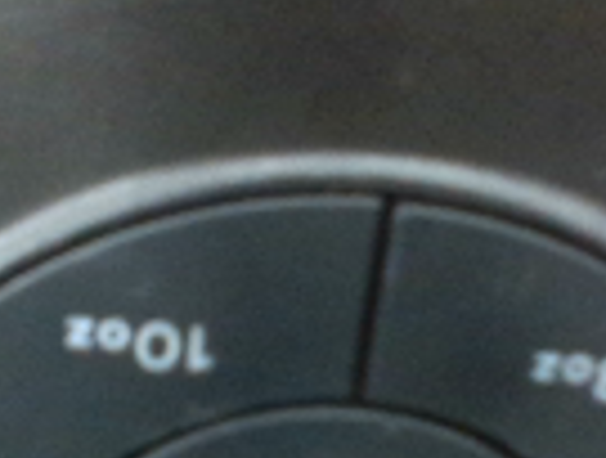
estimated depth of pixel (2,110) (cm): 7.3
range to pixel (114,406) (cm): 8.0
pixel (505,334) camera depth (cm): 8.0
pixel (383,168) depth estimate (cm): 7.5
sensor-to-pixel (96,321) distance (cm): 7.7
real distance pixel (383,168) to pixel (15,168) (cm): 2.0
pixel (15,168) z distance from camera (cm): 7.4
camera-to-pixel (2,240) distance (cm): 7.6
